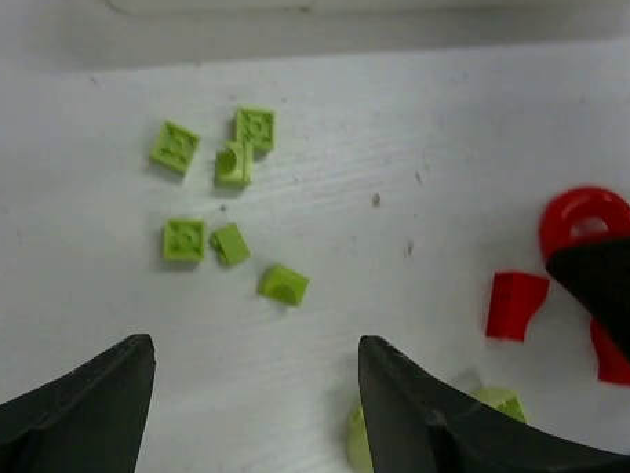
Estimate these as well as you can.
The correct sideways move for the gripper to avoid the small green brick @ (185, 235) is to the right.
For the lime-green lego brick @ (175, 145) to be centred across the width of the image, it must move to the right.
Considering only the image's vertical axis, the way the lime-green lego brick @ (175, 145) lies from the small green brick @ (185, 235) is up.
